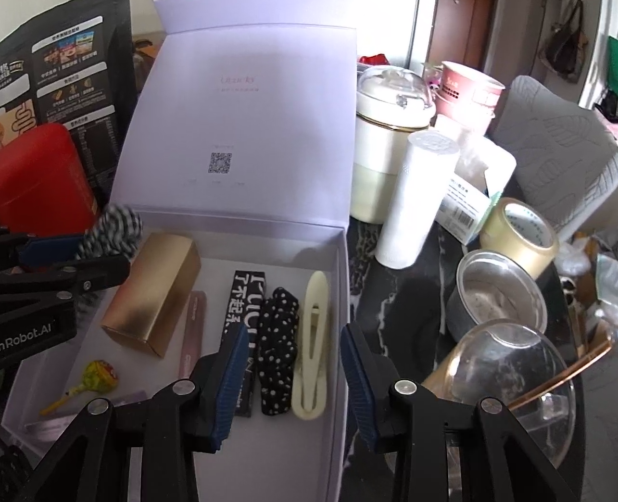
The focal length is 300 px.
Q: Distance between the metal cup at (503, 294) and pixel (414, 325) please
In cm, please. Round it. Just the number.
A: 10
Q: How far off is the black lip-gloss box at (248, 294) from whoever took this picture? In cm, please. Round it. Just the number.
A: 23
Q: Depth check: which is nearer the camera, pixel (362, 404) or pixel (328, 315)?
A: pixel (362, 404)
Q: Judge whether the gold carton at (152, 294) lies more than 10 centimeters away from the camera. Yes or no?
A: Yes.
Q: closest to cam between the open white box at (343, 309) and the metal cup at (503, 294)?
A: open white box
Q: The white cylinder at (416, 198): less than 60 centimeters from camera? Yes or no?
A: Yes.
